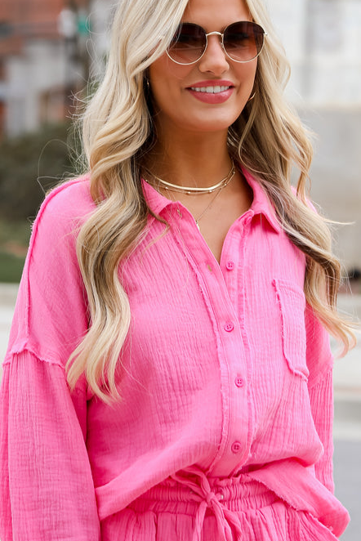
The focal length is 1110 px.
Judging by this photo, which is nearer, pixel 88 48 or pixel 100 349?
pixel 100 349

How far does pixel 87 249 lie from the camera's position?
73.1 inches

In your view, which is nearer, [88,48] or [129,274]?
[129,274]

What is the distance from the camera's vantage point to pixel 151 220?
6.39 ft

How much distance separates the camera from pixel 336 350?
9.94m

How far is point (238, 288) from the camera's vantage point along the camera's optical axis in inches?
76.8

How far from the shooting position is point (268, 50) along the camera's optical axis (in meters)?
2.07

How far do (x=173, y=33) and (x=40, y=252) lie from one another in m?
0.44

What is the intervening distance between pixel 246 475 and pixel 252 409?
12cm

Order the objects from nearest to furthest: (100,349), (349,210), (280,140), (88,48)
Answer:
(100,349)
(280,140)
(88,48)
(349,210)

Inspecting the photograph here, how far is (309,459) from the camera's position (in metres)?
1.99

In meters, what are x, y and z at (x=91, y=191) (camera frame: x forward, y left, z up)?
(1.96, 0.16, 0.14)

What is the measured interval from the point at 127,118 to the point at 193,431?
1.85 feet

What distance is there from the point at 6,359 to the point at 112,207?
0.31 metres

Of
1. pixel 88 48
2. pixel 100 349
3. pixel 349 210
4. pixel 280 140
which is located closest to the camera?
pixel 100 349

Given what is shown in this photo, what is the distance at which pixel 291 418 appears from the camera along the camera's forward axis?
194cm

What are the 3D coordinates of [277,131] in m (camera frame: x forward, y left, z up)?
(2.18, -0.19, 0.27)

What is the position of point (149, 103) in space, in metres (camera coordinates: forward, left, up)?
(2.08, 0.06, 0.31)

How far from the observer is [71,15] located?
76.6 feet

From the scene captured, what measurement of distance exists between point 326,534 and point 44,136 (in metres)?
18.9

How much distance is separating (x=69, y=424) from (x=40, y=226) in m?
0.35

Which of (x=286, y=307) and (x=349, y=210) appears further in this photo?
(x=349, y=210)

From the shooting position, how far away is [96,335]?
1.80 m
